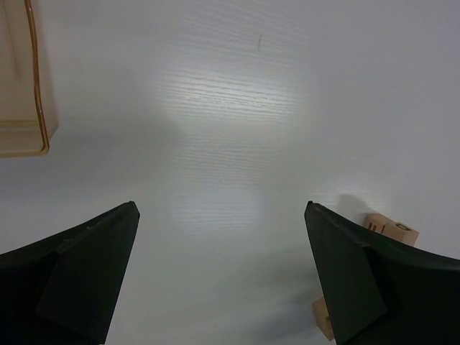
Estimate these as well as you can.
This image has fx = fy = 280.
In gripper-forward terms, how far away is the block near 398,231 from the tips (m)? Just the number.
0.093
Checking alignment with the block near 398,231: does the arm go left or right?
right
